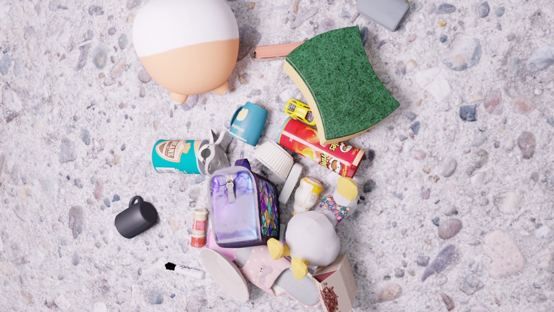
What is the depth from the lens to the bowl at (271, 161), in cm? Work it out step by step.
Edges: (256, 148), (288, 174)
Real size across the view ≈ 11.0 cm
Size in the image = sqrt((288 - 256)^2 + (174 - 148)^2) = 41 px
Focal length ≈ 400 px
Depth = focal length * real size / size in the image = 400 * 11.0 / 41 = 107.3 cm
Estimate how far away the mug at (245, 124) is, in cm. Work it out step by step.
Edges: (255, 104), (239, 140)
Real size across the view ≈ 10.8 cm
Size in the image = sqrt((255 - 239)^2 + (140 - 104)^2) = 39 px
Depth = focal length * real size / size in the image = 400 * 10.8 / 39 = 110.8 cm
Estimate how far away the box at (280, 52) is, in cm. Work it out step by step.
Edges: (252, 48), (302, 43)
Real size across the view ≈ 13.3 cm
Size in the image = sqrt((302 - 252)^2 + (48 - 43)^2) = 50 px
Depth = focal length * real size / size in the image = 400 * 13.3 / 50 = 106.4 cm
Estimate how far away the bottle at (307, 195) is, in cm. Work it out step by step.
Edges: (310, 177), (293, 215)
Real size across the view ≈ 11.0 cm
Size in the image = sqrt((310 - 293)^2 + (215 - 177)^2) = 42 px
Depth = focal length * real size / size in the image = 400 * 11.0 / 42 = 104.8 cm
